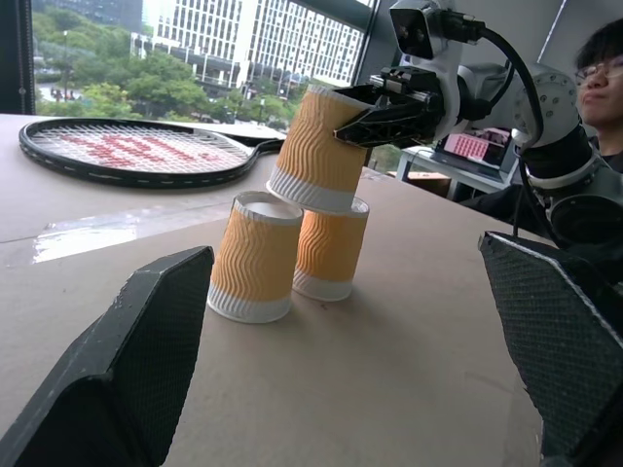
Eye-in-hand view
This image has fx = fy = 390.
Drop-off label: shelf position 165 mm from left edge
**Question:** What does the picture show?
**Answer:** A robot arm is stacking ripple-textured paper cups on a table, with a racket lying behind them and a person sitting at the right.

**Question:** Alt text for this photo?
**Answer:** A robot arm holds an orange paper cup above two others on a table.

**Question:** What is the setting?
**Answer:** It is an indoor room with a table beside large windows that look out on trees and buildings.

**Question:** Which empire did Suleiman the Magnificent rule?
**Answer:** The Ottoman Empire

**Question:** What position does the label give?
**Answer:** The label gives a position of 165 mm from the left edge.

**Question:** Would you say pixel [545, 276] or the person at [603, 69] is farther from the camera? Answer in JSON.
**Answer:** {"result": "person at [603, 69]"}

